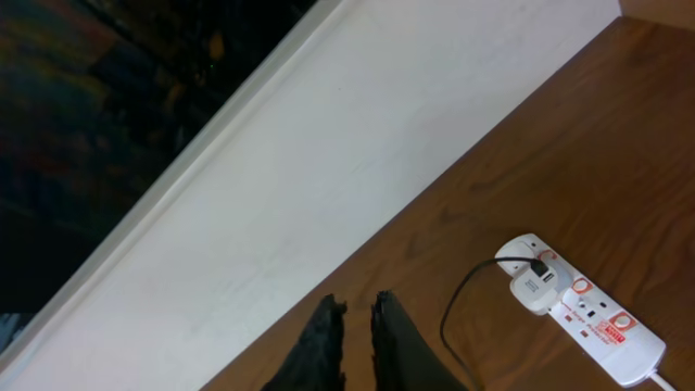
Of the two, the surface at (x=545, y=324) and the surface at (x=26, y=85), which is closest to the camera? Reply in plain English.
Should be the surface at (x=545, y=324).
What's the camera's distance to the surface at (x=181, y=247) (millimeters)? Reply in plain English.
The surface at (x=181, y=247) sits about 576mm away.
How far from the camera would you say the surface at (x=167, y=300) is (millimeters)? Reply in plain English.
Around 630mm.
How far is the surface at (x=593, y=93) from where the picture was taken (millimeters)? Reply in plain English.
That's 581mm.
